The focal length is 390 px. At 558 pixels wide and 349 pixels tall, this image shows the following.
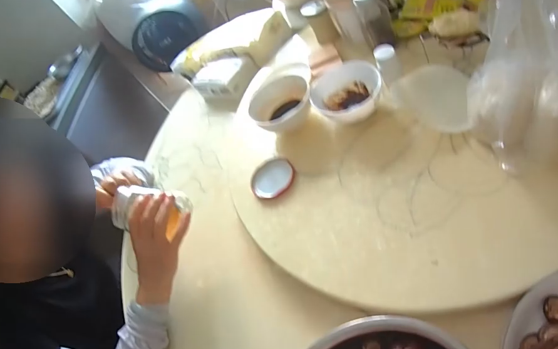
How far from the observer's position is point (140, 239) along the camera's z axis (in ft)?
1.733

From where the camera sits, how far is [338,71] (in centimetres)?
59.3

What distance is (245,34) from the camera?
0.803 m

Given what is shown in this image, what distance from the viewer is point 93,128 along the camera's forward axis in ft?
3.719

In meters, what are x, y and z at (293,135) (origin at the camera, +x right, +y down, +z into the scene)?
(0.023, -0.062, 0.603)

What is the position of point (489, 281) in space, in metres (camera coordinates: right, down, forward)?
(0.233, 0.112, 0.366)

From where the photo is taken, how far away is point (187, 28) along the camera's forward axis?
1.098 metres

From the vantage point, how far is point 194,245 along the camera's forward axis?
0.644 metres

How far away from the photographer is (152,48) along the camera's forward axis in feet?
3.761

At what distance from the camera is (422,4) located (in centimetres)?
64.0

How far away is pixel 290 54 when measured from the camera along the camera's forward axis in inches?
29.96
